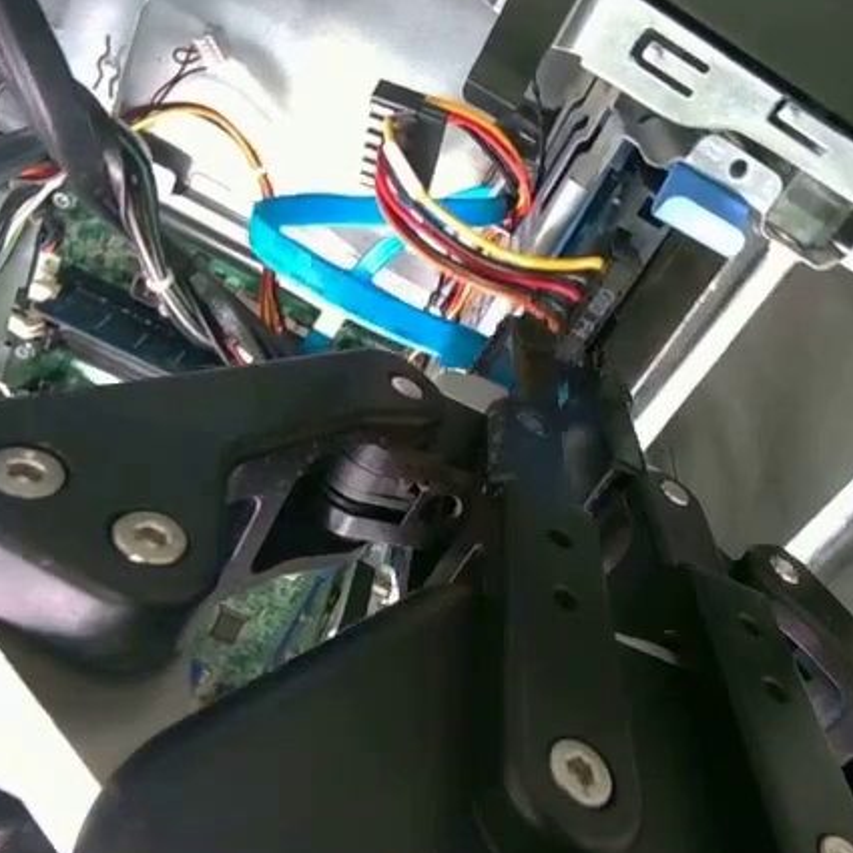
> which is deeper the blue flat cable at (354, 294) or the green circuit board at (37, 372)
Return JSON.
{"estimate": "green circuit board"}
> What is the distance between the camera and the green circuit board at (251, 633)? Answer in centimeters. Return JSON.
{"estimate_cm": 40.5}
